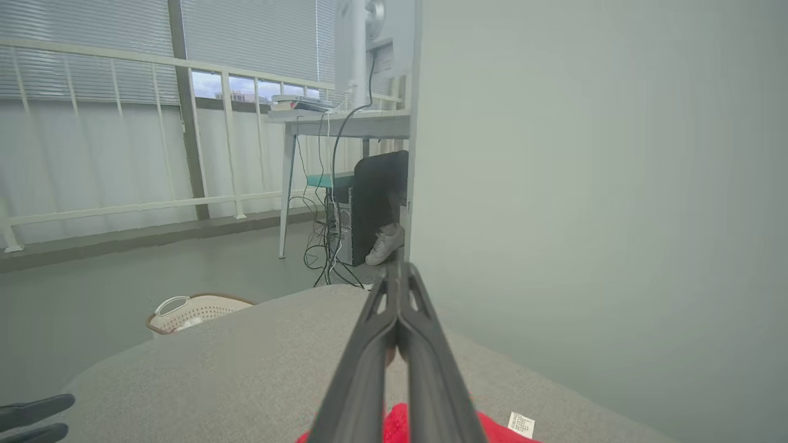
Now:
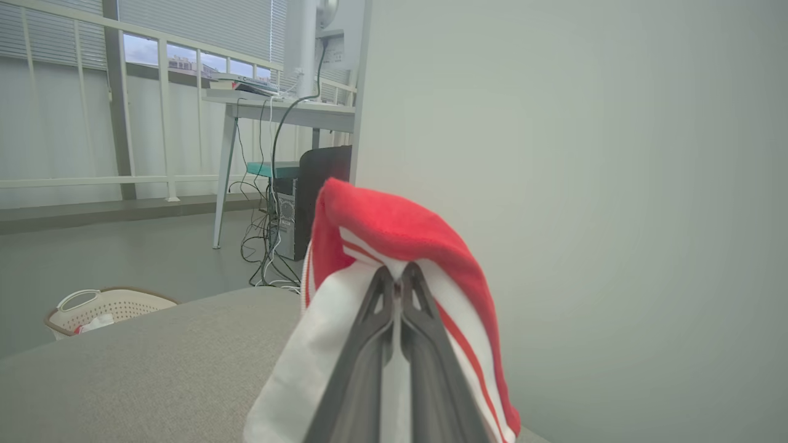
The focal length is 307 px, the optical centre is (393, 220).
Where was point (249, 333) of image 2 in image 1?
[334, 321]
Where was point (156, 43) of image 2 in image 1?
[219, 76]
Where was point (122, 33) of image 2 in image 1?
[190, 70]
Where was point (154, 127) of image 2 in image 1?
[222, 152]
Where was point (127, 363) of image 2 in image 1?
[233, 347]
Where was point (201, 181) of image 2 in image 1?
[264, 198]
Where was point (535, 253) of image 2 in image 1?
[614, 233]
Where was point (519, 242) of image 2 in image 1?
[595, 223]
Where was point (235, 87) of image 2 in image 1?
[293, 107]
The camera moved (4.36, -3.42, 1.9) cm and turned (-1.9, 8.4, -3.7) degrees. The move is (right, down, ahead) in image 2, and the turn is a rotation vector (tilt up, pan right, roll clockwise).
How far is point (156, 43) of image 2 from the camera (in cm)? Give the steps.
In image 1: (219, 76)
Lens distortion: too large to triangulate
Estimated depth ≈ 152.5 cm
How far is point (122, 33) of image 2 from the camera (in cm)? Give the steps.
In image 1: (190, 70)
Lens distortion: too large to triangulate
Estimated depth ≈ 141.7 cm
